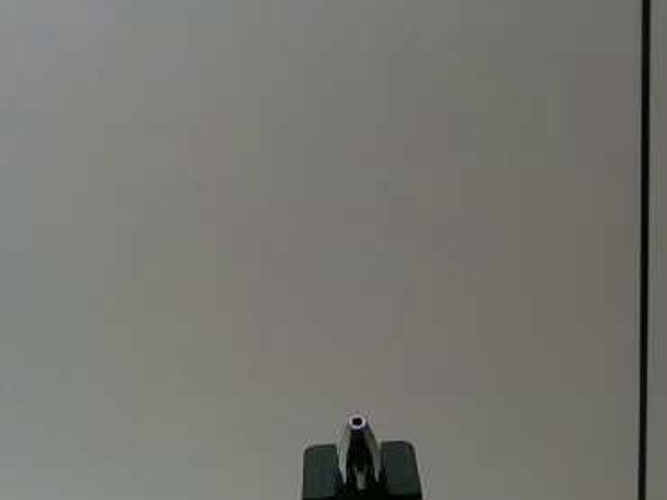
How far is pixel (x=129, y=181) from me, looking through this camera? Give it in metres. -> 0.444 m or so.
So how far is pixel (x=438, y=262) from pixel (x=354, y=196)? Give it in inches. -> Roughly 2.4 in.
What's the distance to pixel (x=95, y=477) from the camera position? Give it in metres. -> Close to 0.519 m.
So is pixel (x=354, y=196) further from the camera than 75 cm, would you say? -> Nope.
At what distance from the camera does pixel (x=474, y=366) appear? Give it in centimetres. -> 41.2 cm.
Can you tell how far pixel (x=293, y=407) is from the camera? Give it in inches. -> 17.9 in, roughly.
